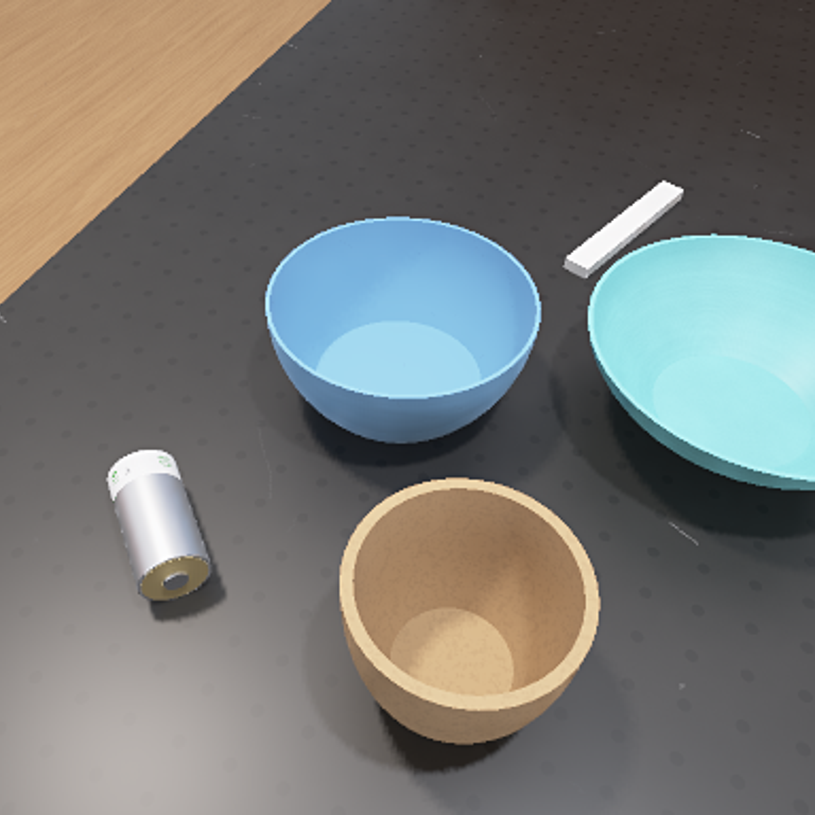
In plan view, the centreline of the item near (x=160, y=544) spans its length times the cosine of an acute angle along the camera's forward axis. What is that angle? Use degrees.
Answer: 29°
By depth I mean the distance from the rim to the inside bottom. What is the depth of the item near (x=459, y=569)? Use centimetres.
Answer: 5.4 cm
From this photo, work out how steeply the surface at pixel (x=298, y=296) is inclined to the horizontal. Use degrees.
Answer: 73°
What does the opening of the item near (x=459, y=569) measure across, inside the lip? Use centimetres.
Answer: 6.6 cm
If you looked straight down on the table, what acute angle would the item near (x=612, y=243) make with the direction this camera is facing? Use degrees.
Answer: 38°
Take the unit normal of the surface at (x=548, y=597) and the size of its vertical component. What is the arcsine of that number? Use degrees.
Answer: 11°
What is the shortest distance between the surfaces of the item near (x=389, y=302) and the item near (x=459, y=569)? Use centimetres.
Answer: 4.3 cm
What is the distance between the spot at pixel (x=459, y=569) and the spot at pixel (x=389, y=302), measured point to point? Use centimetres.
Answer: 15.0 cm
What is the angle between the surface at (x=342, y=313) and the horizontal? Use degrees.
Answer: 58°
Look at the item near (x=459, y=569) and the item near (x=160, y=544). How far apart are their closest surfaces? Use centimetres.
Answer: 5.6 cm
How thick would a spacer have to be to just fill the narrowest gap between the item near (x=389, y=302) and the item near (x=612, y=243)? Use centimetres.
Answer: 7.1 cm
